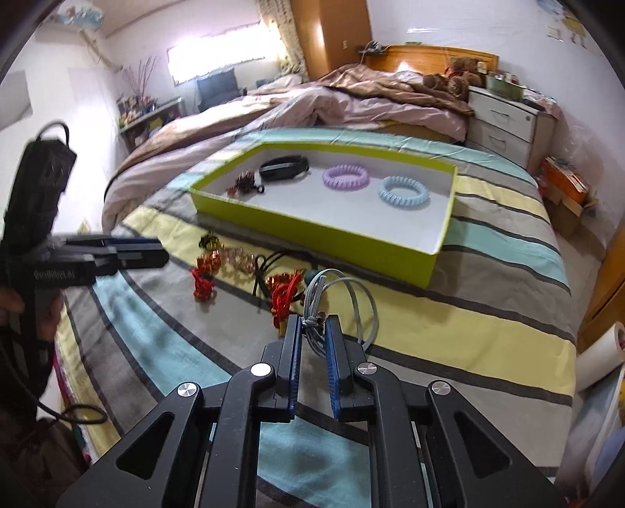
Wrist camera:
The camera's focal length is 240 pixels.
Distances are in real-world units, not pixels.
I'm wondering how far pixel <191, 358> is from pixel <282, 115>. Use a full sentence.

Pixel <282, 115> and pixel <191, 358> sit about 77.2cm from each other.

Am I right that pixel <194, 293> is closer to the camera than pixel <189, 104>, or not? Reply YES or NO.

YES.

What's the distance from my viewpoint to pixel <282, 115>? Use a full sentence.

The estimated depth of pixel <282, 115> from the camera is 68.3cm.

